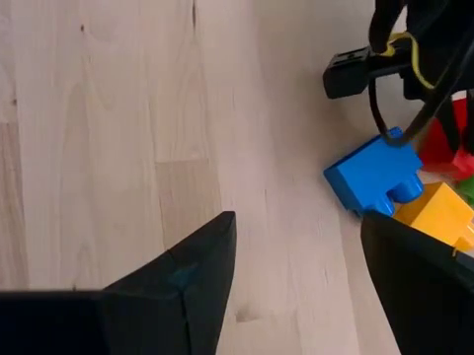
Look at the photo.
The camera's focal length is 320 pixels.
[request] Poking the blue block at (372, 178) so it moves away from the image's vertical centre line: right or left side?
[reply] left
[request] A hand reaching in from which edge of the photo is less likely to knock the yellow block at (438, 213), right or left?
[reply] left
